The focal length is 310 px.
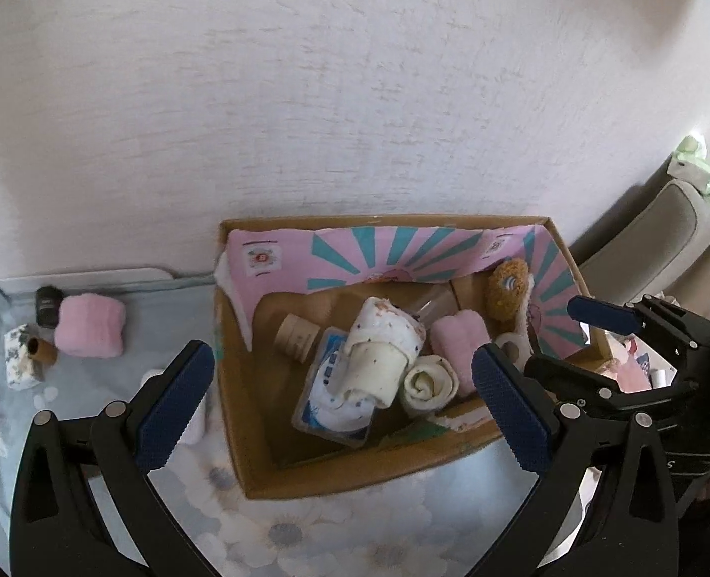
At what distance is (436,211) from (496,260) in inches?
4.24

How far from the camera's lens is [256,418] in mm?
206

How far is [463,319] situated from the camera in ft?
0.89

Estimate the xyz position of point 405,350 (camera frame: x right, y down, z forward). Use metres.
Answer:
(0.038, 0.047, 0.226)

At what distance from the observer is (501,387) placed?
0.284 ft

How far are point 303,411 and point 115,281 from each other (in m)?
0.22

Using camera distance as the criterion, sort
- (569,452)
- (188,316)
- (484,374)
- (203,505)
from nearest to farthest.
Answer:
(569,452) < (484,374) < (203,505) < (188,316)

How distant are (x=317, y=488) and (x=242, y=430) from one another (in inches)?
2.17

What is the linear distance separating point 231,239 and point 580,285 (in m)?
0.32

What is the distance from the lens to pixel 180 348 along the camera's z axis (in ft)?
0.78

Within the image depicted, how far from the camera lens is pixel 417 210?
25.5 centimetres

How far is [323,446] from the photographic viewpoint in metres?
0.22

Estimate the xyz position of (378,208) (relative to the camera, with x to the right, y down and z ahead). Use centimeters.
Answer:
(1.9, -6.4, 24.2)

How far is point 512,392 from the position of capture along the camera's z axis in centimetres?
8.0

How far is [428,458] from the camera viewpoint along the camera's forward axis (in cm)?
15.8

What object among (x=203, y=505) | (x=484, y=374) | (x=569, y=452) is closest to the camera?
(x=569, y=452)

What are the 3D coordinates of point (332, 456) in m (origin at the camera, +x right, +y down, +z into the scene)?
(-0.016, 0.128, 0.209)

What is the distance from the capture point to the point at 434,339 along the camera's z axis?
27.1 centimetres

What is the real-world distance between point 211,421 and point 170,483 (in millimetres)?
69

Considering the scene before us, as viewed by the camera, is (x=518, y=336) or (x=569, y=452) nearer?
(x=569, y=452)

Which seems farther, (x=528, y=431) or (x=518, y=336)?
(x=518, y=336)

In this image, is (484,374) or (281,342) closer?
(484,374)

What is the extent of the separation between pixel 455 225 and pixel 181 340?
261 millimetres
